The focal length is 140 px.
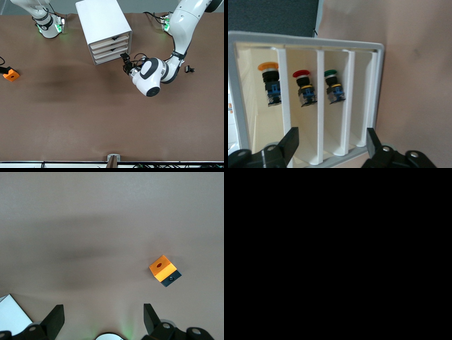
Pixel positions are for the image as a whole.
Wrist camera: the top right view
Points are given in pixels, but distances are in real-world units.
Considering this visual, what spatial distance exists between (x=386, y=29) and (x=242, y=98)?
12.25 inches

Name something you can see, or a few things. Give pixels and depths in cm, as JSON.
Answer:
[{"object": "red-capped button", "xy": [305, 88], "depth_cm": 28.9}]

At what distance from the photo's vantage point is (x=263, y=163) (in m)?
0.090

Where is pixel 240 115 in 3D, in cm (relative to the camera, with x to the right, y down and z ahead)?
(-14.9, 4.7, 20.3)

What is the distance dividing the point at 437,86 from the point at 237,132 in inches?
12.94

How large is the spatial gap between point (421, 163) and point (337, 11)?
1.691 feet

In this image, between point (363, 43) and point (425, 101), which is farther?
point (363, 43)

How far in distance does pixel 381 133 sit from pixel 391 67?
0.554 ft

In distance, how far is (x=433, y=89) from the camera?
23.2cm

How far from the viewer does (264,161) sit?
92mm

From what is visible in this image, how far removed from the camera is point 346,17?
1.478 ft

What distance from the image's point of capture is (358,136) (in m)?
0.383

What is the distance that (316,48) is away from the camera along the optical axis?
0.792 ft

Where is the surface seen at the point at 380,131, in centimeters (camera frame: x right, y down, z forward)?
(10.4, 12.2, 34.5)

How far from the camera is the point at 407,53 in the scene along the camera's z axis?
269 millimetres

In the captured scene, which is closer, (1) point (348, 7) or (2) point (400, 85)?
(2) point (400, 85)

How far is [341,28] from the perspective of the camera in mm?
479

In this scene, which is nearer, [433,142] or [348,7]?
[433,142]
